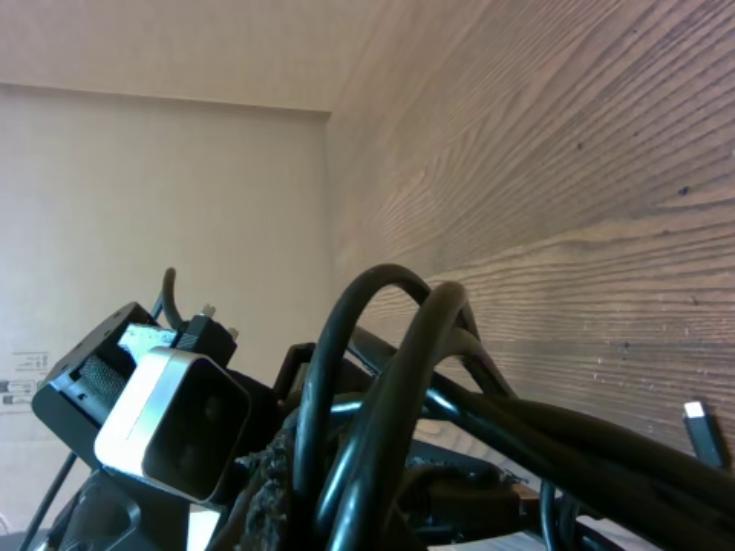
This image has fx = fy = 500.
Any idea how far pixel (170, 199) is from pixel (5, 277)?
Options: 32.9 centimeters | 65.4 centimeters
32.9 centimeters
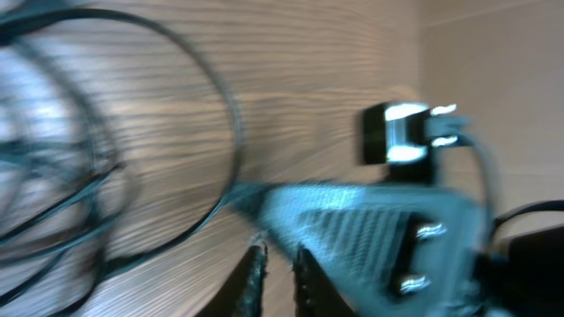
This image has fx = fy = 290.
Any idea how far pixel (121, 192) is from pixel (528, 90)?
Options: 145.3 centimeters | 81.1 centimeters
81.1 centimeters
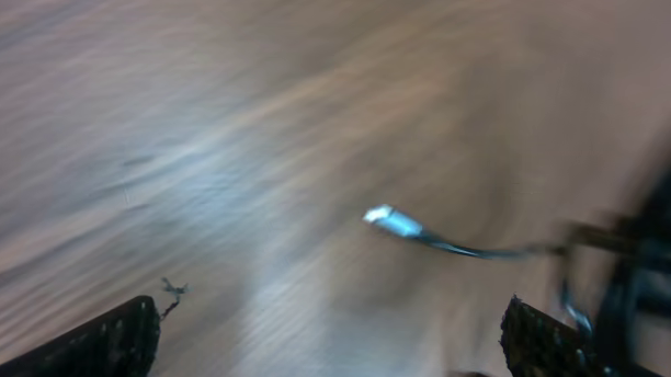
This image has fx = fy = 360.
Any idea how far pixel (242, 20) is from pixel (37, 281)?
Options: 55.3 centimeters | 102.2 centimeters | 29.9 centimeters | 16.2 centimeters
16.2 centimeters
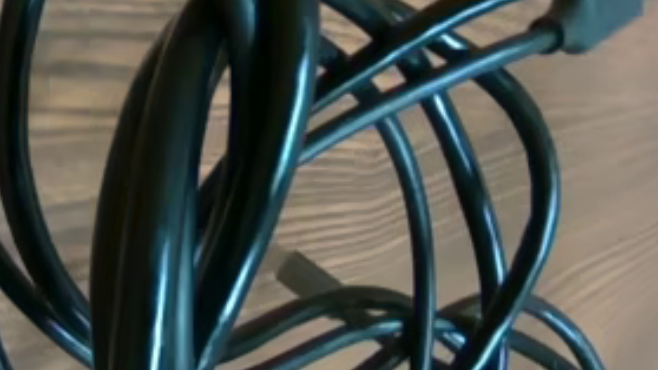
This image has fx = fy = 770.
Any idea how far pixel (20, 349) is from pixel (616, 83)?
Options: 26.8 centimeters | 16.6 centimeters | 43.1 centimeters | 69.5 centimeters
43.1 centimeters
